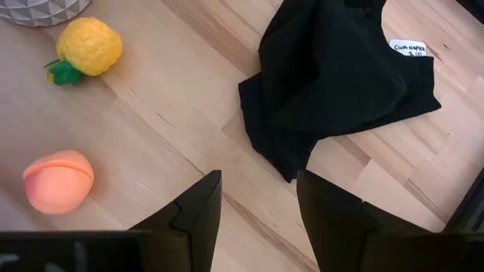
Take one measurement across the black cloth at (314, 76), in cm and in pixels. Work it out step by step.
True size ≈ 18.5 cm
Endpoints: (242, 112), (386, 42)
Size in the image = √((386 - 242)² + (112 - 42)²) = 160 px
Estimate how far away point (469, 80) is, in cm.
31.2
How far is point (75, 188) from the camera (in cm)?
21.6
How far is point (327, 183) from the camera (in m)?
0.090
